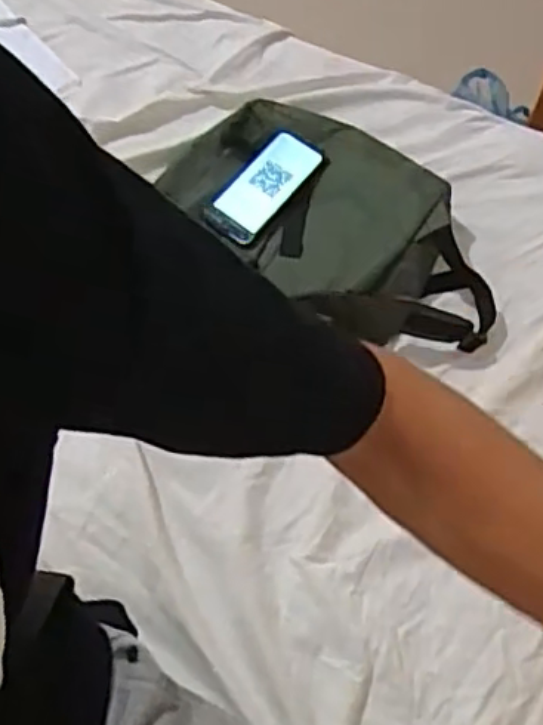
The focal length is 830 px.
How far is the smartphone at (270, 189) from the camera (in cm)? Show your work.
Edge pixels: (302, 139), (220, 234)
Actual size across the line of sight ≈ 15.8 cm
Apparent size = √((302 - 220)² + (234 - 139)²) = 125 px
Depth = focal length × actual size / apparent size = 830 × 15.8 / 125 = 104.9 cm
